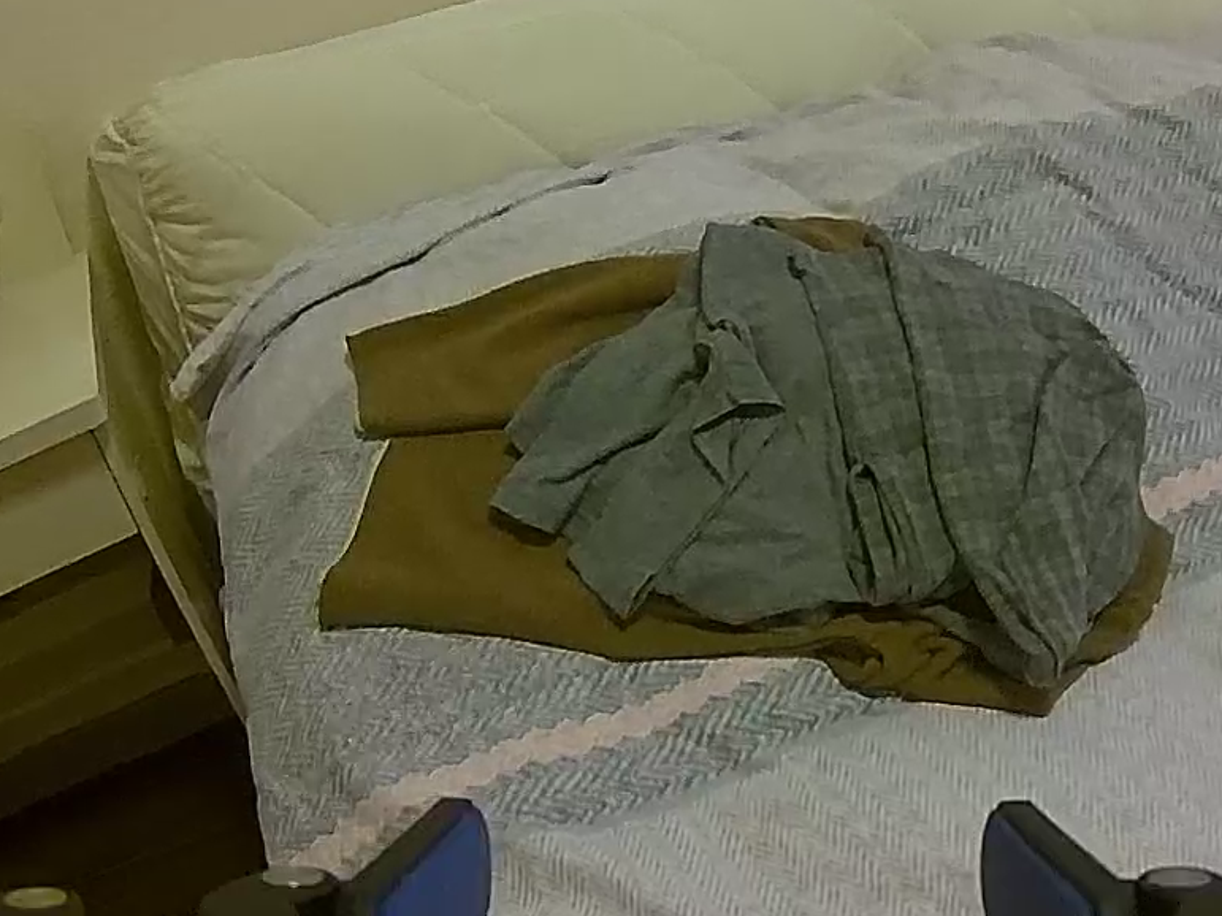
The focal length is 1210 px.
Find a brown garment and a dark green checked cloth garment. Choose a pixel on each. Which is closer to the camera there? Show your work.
Brown garment: at (444, 381), depth ≈ 77.7 cm
Dark green checked cloth garment: at (885, 423), depth ≈ 69.5 cm
Depths: 69.5 < 77.7
Answer: dark green checked cloth garment
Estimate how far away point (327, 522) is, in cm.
74.9
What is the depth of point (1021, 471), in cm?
68.0
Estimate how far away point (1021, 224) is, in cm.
84.3
